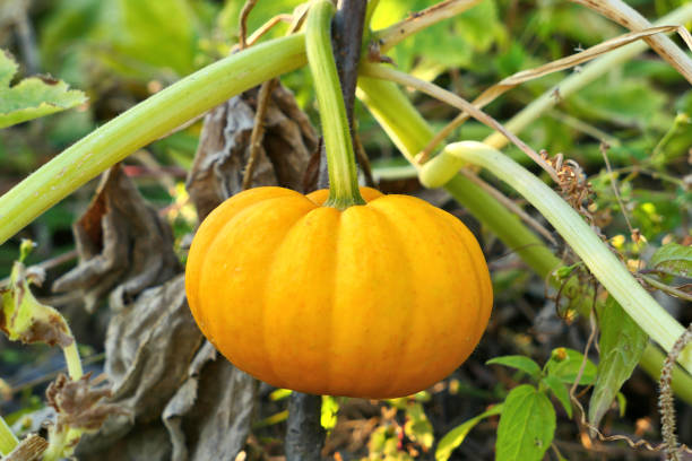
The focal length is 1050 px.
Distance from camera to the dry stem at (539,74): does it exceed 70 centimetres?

No.

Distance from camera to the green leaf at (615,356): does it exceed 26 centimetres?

Yes.

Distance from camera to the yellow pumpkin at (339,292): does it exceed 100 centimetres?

No.

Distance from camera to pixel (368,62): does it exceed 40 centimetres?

Yes.

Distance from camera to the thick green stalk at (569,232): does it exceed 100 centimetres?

No.

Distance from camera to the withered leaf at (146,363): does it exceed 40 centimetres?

Yes.

